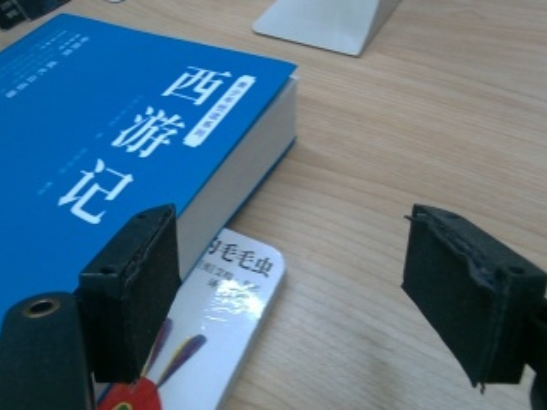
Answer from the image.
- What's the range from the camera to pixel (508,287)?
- 6.2 cm
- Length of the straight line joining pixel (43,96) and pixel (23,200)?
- 6.5 cm
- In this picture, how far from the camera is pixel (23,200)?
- 13.5 cm
